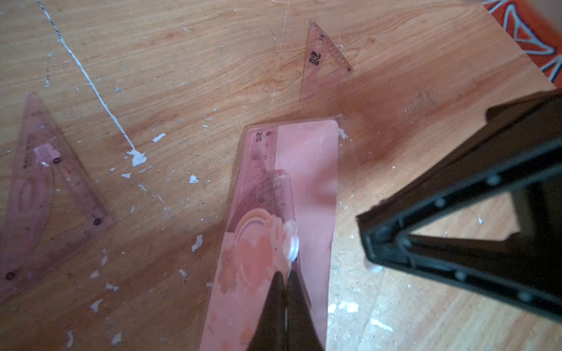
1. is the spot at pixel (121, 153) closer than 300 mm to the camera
yes
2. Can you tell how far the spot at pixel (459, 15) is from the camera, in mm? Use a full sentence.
From where the picture was taken, the spot at pixel (459, 15) is about 307 mm away.
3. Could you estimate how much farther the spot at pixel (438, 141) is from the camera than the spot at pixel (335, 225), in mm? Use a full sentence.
The distance from the camera to the spot at pixel (438, 141) exceeds that to the spot at pixel (335, 225) by 52 mm.
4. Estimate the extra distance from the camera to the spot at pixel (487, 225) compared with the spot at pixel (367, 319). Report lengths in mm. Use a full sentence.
Along the depth axis, the spot at pixel (487, 225) lies beyond the spot at pixel (367, 319) by 49 mm.
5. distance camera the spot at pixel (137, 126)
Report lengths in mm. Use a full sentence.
The spot at pixel (137, 126) lies at roughly 157 mm from the camera.
